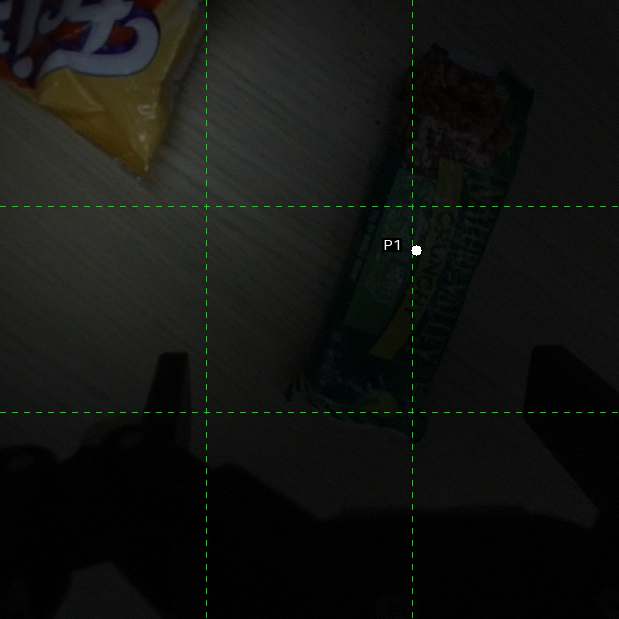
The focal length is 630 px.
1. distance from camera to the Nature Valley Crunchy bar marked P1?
approx. 7.9 in
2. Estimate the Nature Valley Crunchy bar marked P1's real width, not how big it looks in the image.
approx. 1.6 in
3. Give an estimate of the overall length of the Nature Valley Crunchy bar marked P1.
approx. 4.9 in
